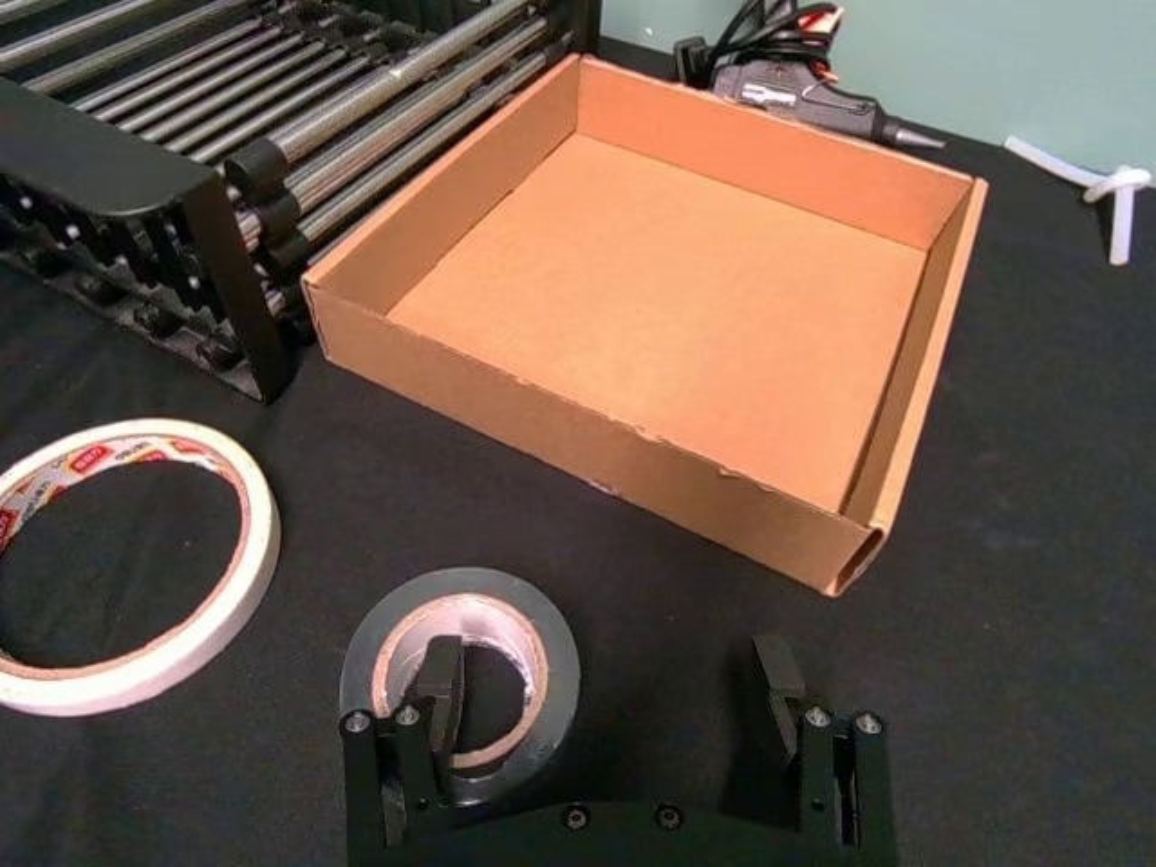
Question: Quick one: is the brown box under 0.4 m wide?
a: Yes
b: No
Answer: a

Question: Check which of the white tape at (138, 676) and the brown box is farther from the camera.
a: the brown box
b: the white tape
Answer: a

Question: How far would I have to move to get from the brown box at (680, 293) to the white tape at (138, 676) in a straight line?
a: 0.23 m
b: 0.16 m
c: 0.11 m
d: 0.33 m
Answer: a

